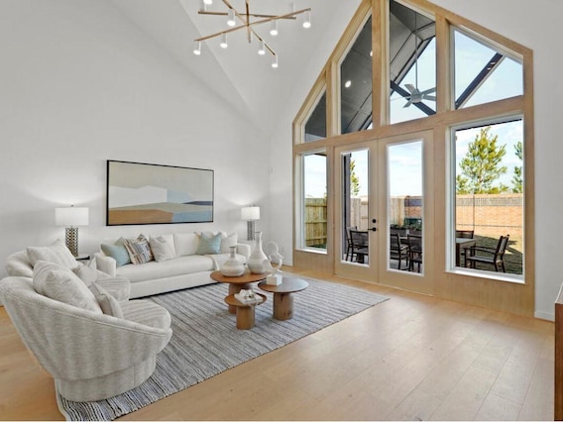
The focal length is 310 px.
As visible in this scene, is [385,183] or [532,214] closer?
[532,214]

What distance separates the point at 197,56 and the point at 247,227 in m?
3.22

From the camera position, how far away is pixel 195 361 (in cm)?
246

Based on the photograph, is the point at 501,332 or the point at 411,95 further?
the point at 411,95

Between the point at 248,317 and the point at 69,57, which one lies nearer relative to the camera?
the point at 248,317

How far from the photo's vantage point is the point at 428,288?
417cm

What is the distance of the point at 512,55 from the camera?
11.6 feet

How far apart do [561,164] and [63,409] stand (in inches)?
187

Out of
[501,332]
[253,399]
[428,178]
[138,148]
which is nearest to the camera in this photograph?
[253,399]

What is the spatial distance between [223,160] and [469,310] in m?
4.73

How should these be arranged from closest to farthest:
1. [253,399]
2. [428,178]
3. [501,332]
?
[253,399] < [501,332] < [428,178]

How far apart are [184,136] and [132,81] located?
1129 millimetres

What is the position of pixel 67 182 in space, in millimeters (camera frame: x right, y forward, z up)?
(-3012, 4427, 399)

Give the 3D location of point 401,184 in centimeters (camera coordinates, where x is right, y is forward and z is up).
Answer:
(182, 453, 40)

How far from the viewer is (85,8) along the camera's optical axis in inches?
180

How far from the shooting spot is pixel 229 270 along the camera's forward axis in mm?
3428

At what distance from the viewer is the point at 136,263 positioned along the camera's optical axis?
4284 mm

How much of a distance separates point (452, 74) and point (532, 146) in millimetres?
1423

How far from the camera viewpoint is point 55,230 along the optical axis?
432 cm

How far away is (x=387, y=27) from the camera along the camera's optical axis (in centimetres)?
470

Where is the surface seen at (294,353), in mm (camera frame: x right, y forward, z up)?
(116, 2580, -1203)

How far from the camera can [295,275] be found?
5373mm

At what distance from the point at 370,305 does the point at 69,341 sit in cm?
304
